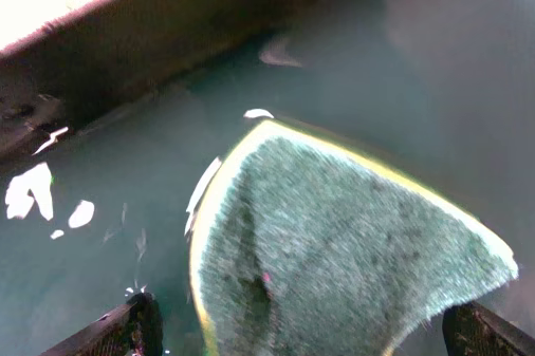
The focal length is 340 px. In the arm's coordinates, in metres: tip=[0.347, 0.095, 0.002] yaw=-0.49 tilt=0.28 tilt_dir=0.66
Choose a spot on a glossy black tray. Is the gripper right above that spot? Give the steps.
Glossy black tray: pixel (113, 190)
Spot straight below the gripper: (299, 313)
Error right in the image ≈ -0.050 m
Error up in the image ≈ 0.034 m
Image right, in the arm's axes = (cos(yaw), sin(yaw)) = (cos(-0.49), sin(-0.49)) = (0.882, -0.471)
Image up, in the arm's axes = (-sin(yaw), cos(yaw)) = (0.471, 0.882)
Move = error right × image right + error up × image up = -0.050 × (0.882, -0.471) + 0.034 × (0.471, 0.882) = (-0.028, 0.054) m
Goal = tip + move = (0.347, 0.095) + (-0.028, 0.054) = (0.319, 0.149) m
Length of the move = √((-0.028)² + 0.054²) = 0.061 m
Lined up (within 0.02 m)? 0.061 ≥ 0.02, so no
